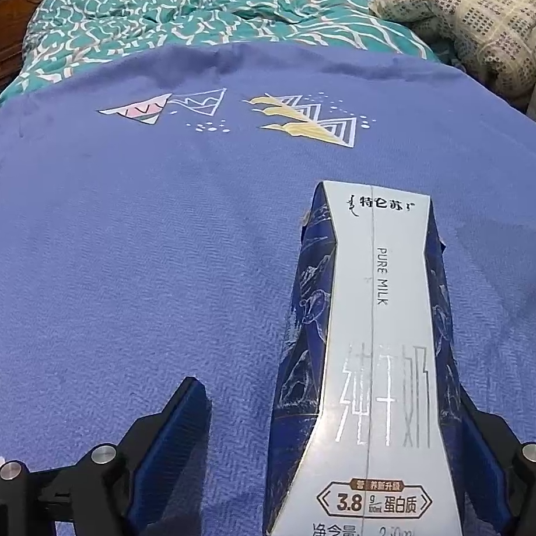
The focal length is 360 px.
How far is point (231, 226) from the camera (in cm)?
18.5
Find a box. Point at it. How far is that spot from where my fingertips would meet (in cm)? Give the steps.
Where the fingertips would meet: at (320, 384), depth ~ 13.1 cm
Box: at (367, 433), depth ~ 7.5 cm
Forward = object depth - fingertip depth = 7.5 - 13.1 = -5.6 cm
Right of the fingertips ~ 1.0 cm
Down from the fingertips ~ -0.3 cm
Distance = sqrt(forward**2 + right**2 + down**2) = sqrt((-5.6)**2 + 1.0**2 + (-0.3)**2) = 5.7 cm
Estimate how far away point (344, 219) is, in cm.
11.6
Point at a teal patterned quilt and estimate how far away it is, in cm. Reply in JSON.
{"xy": [202, 1], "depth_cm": 96.6}
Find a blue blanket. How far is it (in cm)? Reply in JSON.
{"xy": [108, 244], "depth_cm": 16.7}
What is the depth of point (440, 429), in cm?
7.7
